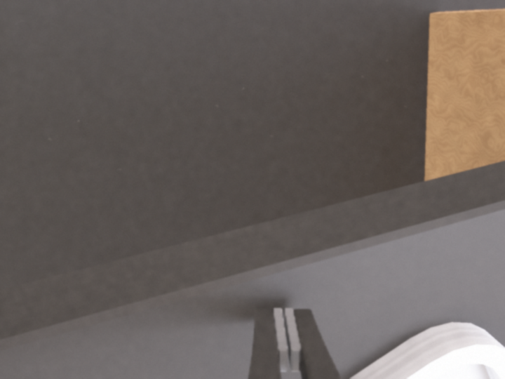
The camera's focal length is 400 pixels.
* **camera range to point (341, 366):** 6 in
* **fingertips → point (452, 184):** 3 in
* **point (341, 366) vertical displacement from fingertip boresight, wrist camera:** down 1 in
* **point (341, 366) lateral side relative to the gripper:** right
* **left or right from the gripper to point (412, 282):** right
